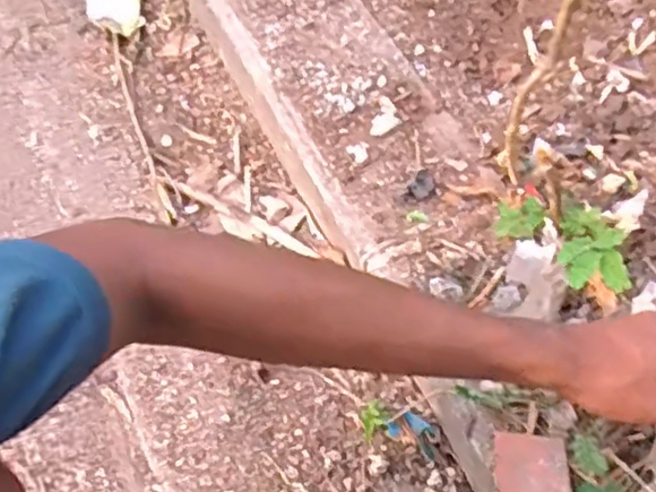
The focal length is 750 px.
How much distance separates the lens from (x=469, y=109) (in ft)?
2.479

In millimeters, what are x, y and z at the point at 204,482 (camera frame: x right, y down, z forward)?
(-109, 210, 674)

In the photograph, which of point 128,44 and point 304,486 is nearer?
point 304,486

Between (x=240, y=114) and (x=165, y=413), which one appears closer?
(x=165, y=413)

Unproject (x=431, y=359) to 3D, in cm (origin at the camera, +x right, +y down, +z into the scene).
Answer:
(5.8, 6.3, 41.4)

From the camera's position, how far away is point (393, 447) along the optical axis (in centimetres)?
66.4

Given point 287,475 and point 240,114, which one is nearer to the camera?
point 287,475

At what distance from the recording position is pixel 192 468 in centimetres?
68.4

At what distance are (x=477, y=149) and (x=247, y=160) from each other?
29.5 centimetres

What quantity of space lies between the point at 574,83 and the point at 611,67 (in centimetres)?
4.6

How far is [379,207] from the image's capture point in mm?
687

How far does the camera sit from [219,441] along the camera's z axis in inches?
27.31

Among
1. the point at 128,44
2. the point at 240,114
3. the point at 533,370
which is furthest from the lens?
the point at 128,44

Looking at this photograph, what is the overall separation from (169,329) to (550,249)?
1.111ft

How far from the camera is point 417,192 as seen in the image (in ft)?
2.242

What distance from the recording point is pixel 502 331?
16.33 inches

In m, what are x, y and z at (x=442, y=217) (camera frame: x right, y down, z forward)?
(0.103, -0.025, 0.672)

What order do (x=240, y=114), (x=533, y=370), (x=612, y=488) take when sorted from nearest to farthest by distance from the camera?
(x=533, y=370)
(x=612, y=488)
(x=240, y=114)

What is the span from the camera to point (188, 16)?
104.8 cm

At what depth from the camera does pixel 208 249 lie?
1.232 ft

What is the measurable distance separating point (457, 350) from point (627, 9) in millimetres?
576

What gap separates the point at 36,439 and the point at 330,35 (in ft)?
1.629

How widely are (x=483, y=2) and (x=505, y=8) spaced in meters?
0.025
